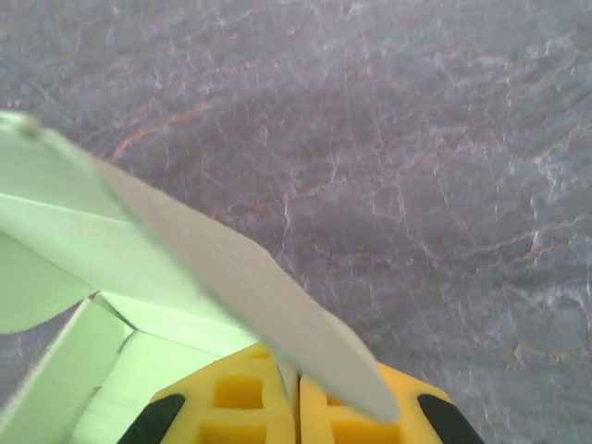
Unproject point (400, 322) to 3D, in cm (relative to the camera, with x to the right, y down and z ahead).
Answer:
(5.2, 5.3, 18.5)

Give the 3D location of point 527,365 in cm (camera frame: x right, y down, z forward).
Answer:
(10.4, 6.7, 16.3)

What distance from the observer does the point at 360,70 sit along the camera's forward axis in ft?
0.844

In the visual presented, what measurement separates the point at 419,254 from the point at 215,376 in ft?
0.494

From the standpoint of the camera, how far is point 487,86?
0.737 ft

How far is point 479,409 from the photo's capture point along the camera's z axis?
0.162 meters

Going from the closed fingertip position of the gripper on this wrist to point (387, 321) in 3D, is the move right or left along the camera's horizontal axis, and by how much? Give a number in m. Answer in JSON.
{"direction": "right", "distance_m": 0.045}

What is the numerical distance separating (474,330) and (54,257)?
193 millimetres

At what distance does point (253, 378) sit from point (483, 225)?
0.543 feet

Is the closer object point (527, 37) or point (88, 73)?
point (527, 37)

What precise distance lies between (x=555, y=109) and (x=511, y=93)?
2.5 cm

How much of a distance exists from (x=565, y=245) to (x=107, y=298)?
9.23 inches

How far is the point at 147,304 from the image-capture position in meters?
0.179

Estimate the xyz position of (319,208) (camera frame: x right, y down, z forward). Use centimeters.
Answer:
(1.2, -0.6, 22.3)

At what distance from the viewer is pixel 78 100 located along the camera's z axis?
335 millimetres

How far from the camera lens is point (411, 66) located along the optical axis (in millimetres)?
247

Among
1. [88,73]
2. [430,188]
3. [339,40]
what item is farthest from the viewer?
[88,73]

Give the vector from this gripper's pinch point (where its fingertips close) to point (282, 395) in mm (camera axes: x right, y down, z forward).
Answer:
(-3, -4, -30)

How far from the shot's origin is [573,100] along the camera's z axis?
20.6 centimetres

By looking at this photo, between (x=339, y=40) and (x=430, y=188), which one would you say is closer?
(x=430, y=188)

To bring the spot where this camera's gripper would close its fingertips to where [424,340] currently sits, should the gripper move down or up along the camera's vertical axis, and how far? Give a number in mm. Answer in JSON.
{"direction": "down", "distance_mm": 25}

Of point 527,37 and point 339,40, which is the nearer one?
point 527,37

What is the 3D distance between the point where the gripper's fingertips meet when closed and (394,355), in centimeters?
10.4

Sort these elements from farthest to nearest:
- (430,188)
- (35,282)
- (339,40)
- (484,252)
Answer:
(339,40) → (430,188) → (484,252) → (35,282)

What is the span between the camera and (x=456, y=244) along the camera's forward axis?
0.193 meters

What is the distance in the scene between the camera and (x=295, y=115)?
25.7 centimetres

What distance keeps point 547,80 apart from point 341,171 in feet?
0.441
